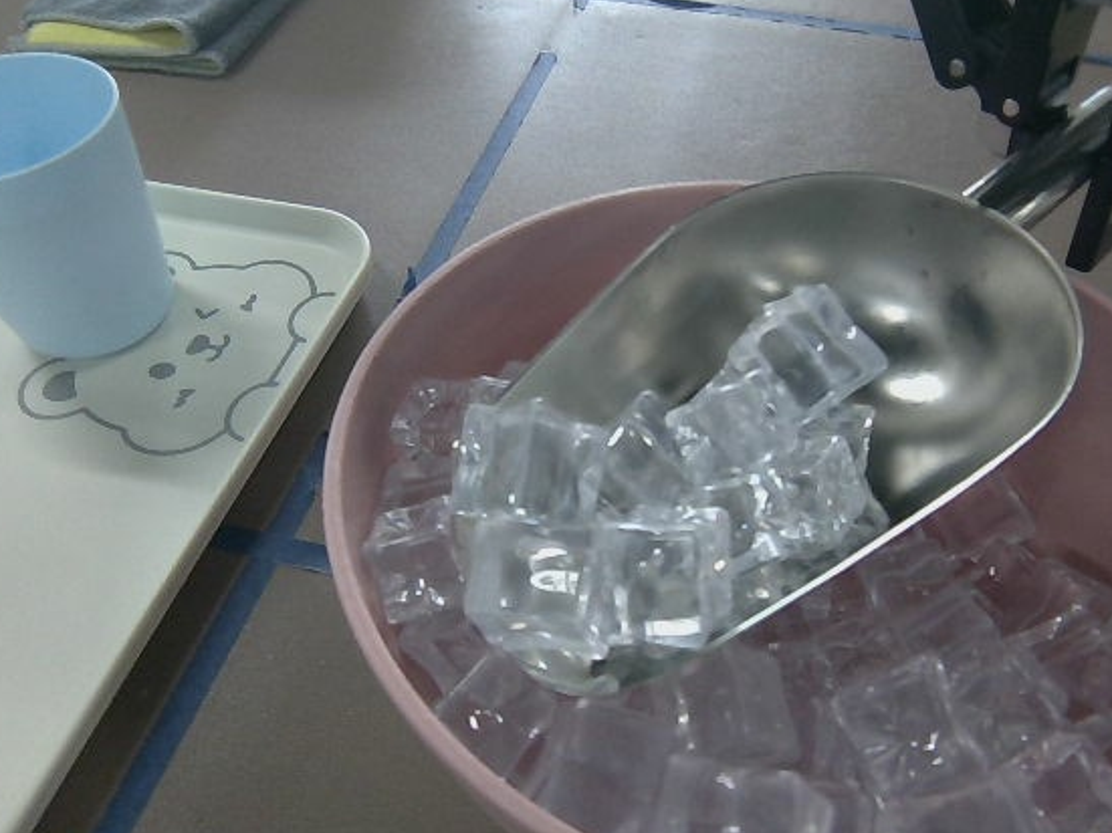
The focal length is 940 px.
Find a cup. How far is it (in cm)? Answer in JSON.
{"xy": [65, 243], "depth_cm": 30.6}
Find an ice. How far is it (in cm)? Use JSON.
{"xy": [406, 547], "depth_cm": 20.2}
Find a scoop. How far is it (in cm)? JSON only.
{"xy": [967, 305], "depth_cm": 21.3}
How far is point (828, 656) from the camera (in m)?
0.215
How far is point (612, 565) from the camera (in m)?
0.199
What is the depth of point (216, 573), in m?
0.291
